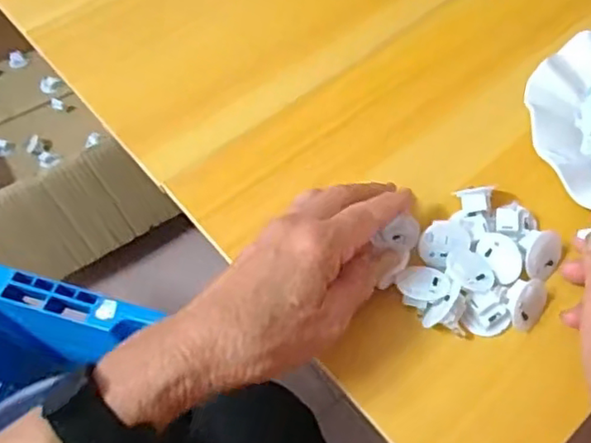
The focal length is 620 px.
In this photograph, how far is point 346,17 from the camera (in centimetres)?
51.5

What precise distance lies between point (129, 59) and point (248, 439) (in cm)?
30.4

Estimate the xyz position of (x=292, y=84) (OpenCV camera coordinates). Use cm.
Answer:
(0.2, -10.5, 48.3)

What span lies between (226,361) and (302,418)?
0.740ft

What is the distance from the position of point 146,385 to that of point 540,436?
8.27 inches

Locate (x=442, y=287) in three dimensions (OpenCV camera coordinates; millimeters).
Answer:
(90, 40, 364)

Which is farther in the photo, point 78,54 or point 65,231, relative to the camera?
point 65,231

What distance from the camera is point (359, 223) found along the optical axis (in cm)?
33.4

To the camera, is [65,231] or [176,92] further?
[65,231]

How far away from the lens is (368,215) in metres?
0.340

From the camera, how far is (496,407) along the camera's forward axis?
34.6 cm

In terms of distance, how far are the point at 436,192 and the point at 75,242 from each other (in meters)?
0.694

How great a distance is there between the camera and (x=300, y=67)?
0.491 meters

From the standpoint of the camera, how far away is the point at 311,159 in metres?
0.446

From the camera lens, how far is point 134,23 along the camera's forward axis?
1.793 feet

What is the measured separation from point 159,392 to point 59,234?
74.0 cm

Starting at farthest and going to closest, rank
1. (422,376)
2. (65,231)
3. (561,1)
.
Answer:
(65,231) > (561,1) > (422,376)

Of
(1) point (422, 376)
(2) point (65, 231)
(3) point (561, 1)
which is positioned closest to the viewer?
(1) point (422, 376)

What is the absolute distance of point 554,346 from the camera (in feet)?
1.152

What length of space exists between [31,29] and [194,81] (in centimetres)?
13.4

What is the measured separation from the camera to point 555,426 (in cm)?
33.1

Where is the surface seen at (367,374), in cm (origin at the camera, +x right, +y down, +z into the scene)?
(4.5, 8.9, 36.2)
